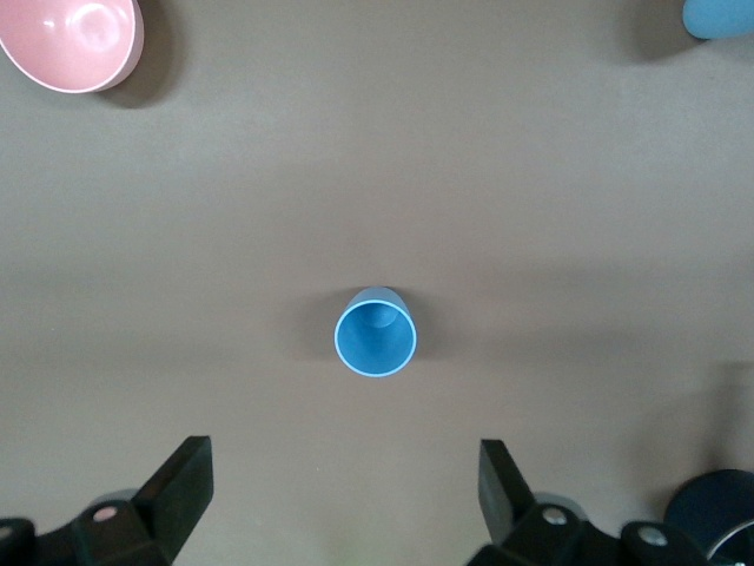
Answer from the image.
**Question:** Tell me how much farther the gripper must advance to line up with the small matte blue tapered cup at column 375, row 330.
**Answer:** 14.5 inches

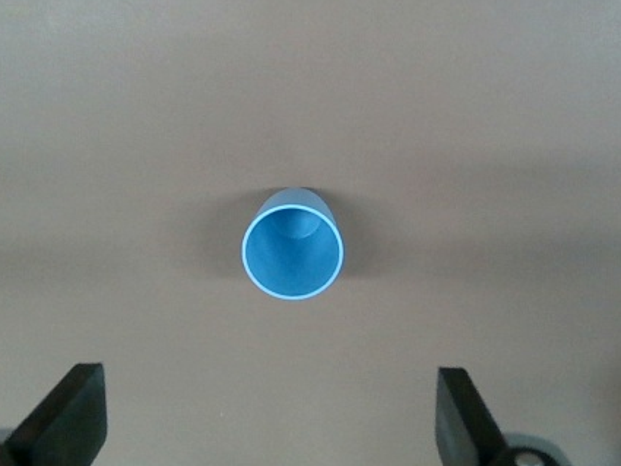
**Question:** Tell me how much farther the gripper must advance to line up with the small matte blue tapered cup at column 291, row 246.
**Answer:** 14.2 inches

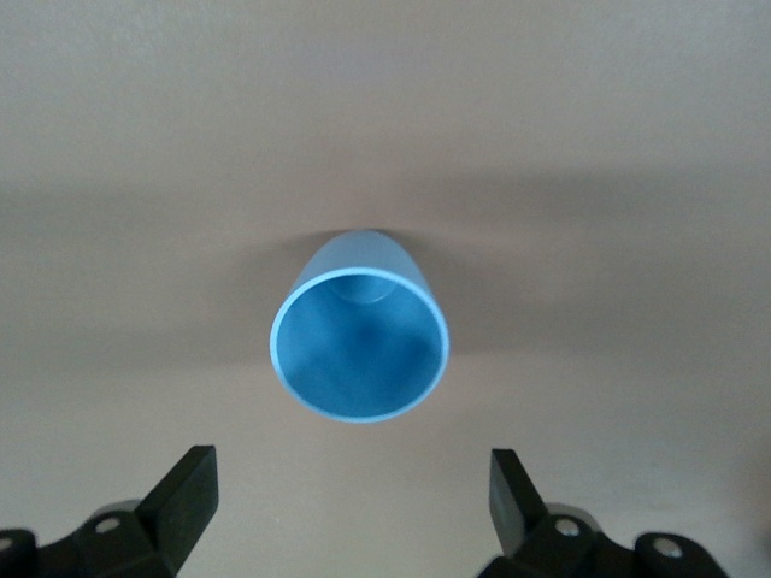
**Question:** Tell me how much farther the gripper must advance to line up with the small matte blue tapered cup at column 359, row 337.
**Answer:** 4.4 inches

